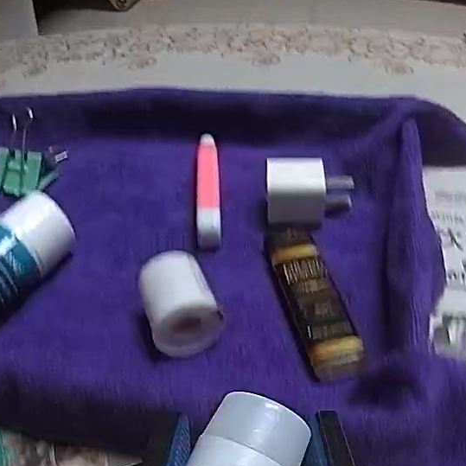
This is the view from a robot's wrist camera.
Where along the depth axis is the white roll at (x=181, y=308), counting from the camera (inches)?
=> Approximately 7.9 in.
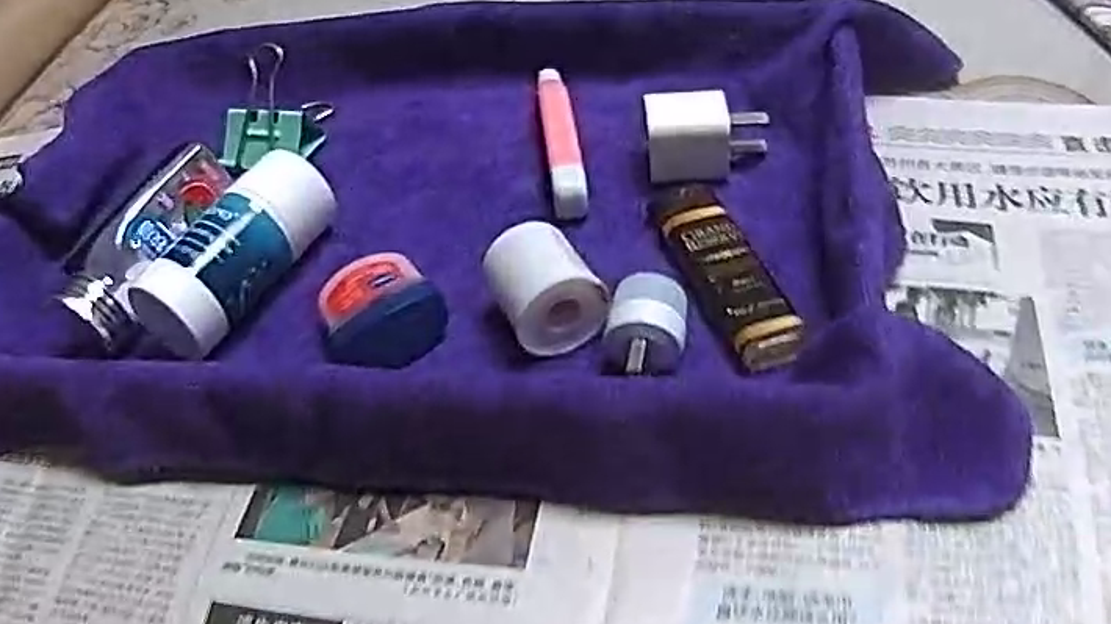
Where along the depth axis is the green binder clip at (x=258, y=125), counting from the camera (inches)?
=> Approximately 14.2 in.
